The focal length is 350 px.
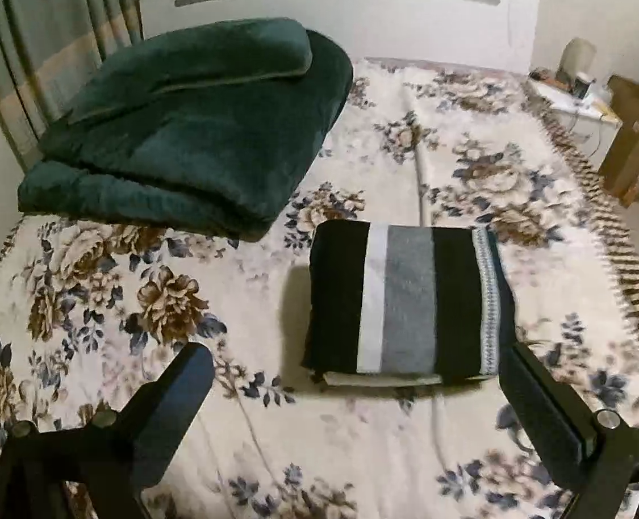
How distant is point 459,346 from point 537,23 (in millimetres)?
1510

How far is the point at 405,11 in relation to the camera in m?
1.08

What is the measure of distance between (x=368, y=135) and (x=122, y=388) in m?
0.82

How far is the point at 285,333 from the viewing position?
563 mm

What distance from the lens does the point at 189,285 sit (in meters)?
0.62

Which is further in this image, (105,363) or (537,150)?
(537,150)

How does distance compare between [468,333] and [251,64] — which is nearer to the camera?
[468,333]

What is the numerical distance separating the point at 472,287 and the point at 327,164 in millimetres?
491

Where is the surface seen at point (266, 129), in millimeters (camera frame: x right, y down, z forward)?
(-113, -267, 675)

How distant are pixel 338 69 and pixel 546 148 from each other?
65.7 cm

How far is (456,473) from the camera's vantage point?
40.0 cm

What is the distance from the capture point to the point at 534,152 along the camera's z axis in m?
0.81

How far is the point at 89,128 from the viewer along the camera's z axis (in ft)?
2.28

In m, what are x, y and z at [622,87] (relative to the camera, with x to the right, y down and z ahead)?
(1.480, -0.843, 1.055)

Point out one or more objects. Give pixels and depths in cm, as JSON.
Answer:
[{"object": "dark green folded blanket", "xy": [193, 129], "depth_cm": 65.0}, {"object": "folded striped garment", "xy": [402, 302], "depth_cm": 42.5}, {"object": "floral bedspread", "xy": [363, 454], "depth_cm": 43.6}, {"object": "white headboard", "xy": [341, 5], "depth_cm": 109.6}]

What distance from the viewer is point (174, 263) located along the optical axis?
0.65 meters

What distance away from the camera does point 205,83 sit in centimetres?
73.2
